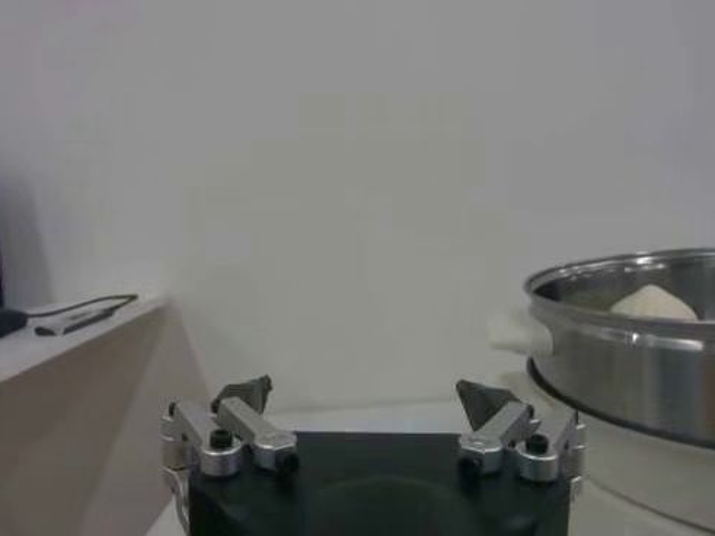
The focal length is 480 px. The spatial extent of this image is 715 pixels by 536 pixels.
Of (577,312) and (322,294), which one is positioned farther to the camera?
(322,294)

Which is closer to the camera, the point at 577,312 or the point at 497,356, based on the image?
the point at 577,312

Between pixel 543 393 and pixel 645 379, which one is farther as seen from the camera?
pixel 543 393

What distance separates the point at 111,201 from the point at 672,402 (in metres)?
0.732

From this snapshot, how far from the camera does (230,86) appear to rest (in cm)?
68.3

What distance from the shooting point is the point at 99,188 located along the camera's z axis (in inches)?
28.25

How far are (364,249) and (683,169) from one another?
1.453 ft

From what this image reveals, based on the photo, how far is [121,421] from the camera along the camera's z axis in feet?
2.524

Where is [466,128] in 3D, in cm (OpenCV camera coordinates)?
(15.1, -19.2, 66.6)

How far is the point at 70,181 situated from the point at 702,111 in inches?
35.52

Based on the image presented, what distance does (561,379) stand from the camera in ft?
1.123

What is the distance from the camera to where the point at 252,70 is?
67.8 centimetres

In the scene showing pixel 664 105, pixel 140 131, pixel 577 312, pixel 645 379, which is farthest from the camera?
pixel 140 131

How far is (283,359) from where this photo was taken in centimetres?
73.1

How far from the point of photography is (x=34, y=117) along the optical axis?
0.713 m

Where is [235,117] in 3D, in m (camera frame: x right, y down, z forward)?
(-0.177, -0.217, 0.688)

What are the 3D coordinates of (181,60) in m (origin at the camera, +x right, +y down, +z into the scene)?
(-0.255, -0.299, 0.684)

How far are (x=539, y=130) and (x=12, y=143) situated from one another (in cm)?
78.3

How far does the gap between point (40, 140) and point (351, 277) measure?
0.520 meters

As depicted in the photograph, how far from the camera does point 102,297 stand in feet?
2.301

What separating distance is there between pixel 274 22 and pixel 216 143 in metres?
0.187

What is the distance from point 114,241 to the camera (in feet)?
2.383

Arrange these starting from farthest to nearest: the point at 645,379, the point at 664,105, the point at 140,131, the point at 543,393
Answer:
the point at 140,131 > the point at 664,105 > the point at 543,393 > the point at 645,379
